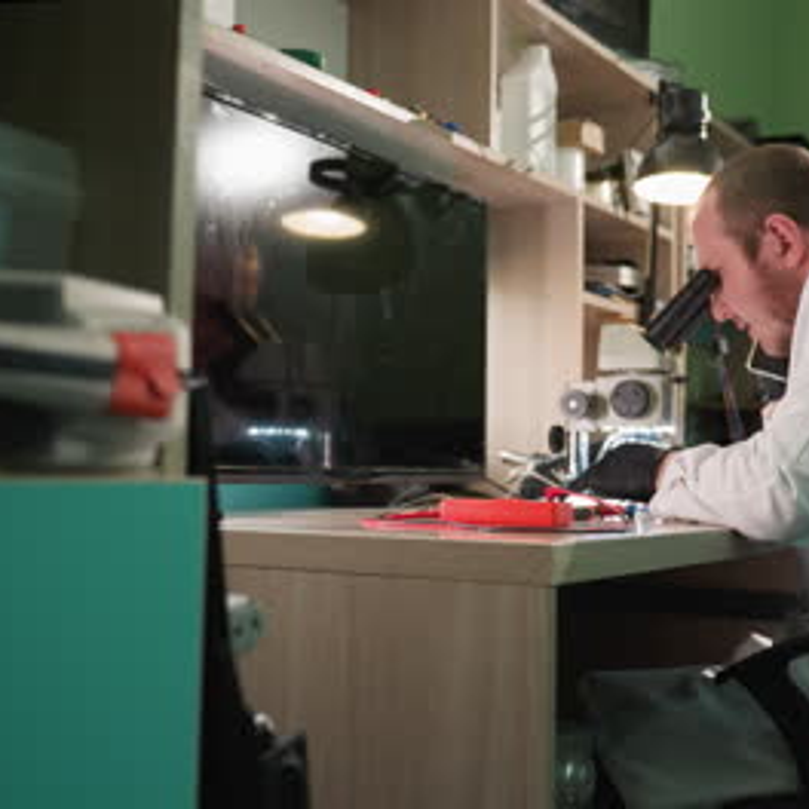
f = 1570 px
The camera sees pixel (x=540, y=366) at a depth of 327 centimeters.
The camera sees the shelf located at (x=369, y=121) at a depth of 267 centimeters.
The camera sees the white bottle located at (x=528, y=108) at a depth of 309 centimeters.
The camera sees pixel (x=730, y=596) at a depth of 265 centimeters.
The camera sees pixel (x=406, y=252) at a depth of 275 centimeters.
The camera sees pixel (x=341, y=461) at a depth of 255 centimeters.
